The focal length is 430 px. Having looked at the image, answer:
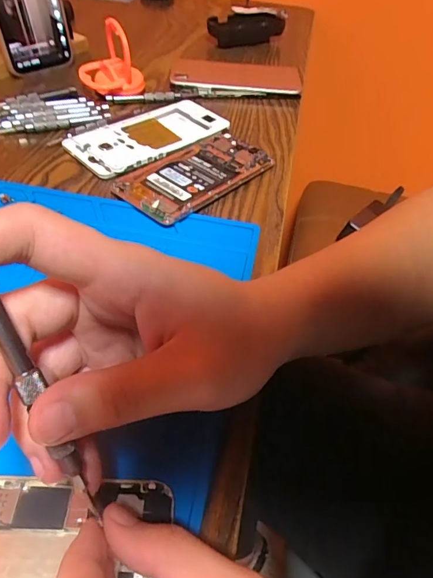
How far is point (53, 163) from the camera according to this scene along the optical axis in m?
0.393

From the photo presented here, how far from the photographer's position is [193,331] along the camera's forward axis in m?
0.168

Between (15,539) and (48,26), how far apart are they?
53.3 cm

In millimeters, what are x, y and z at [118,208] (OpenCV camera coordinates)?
(-79, -65, 349)

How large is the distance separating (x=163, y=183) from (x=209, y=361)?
238 millimetres

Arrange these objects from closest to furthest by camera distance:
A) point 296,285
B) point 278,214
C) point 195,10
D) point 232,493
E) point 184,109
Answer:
point 232,493
point 296,285
point 278,214
point 184,109
point 195,10

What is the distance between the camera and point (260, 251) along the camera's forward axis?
0.329m

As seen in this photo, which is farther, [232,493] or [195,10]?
[195,10]

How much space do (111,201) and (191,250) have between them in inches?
3.36

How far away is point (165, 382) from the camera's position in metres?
0.159

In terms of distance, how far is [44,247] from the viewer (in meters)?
0.148

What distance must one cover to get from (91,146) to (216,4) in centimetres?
53.0

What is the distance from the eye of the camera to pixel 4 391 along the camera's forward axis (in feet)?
0.490

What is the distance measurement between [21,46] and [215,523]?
1.730 feet

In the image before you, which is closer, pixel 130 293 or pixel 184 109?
pixel 130 293

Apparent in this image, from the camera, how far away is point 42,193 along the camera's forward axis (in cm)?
35.5

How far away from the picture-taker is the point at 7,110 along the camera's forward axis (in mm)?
441

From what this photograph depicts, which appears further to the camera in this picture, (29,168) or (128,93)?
(128,93)

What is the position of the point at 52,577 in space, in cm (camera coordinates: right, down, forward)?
(-6.8, 12.0, 17.3)

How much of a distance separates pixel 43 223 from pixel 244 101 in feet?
1.389

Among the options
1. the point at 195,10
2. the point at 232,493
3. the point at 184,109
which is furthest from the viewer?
the point at 195,10

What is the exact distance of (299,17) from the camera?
740 mm

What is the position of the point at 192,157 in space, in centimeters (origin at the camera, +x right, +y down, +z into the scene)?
(-2.2, -12.1, 40.3)
